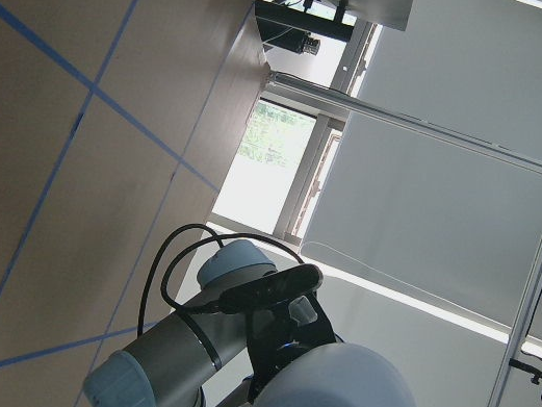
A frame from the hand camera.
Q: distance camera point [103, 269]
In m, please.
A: 0.882 m
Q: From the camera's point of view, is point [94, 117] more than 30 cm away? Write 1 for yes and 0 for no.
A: 1
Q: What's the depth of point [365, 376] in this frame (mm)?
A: 287 mm
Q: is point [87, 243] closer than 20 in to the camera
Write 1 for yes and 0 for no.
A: 0
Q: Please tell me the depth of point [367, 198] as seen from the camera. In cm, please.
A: 238.5 cm
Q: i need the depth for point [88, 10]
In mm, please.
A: 585 mm
